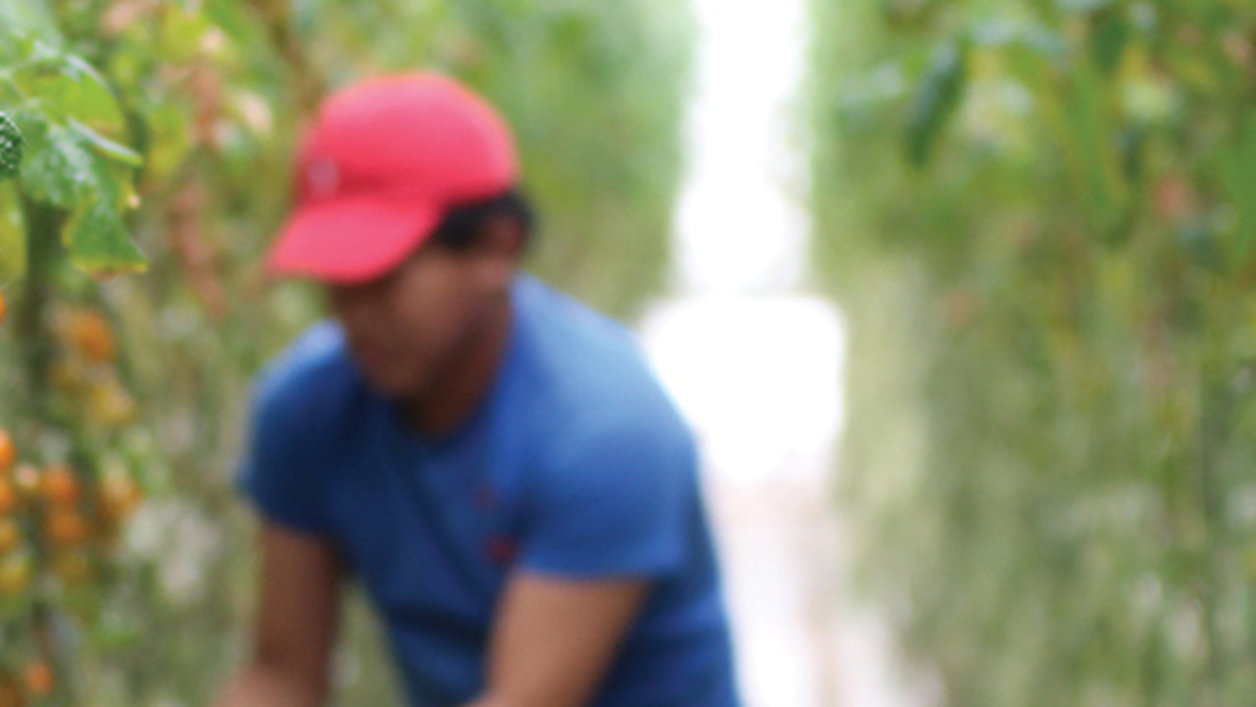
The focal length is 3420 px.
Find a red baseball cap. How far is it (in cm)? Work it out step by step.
Pixel: (387, 175)
Edges: (267, 267), (491, 104)
Apparent size = √((491 − 267)² + (267 − 104)²) = 277 px
Real size ≈ 22.5 cm
Distance = focal length × real size ÷ apparent size = 3420 × 22.5 ÷ 277 = 277.8 cm
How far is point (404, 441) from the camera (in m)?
2.94
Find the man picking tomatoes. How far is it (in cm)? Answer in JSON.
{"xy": [479, 618], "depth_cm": 296.0}
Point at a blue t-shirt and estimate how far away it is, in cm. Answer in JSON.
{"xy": [529, 517], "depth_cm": 280.9}
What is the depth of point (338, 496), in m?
2.97
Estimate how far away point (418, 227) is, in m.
2.76
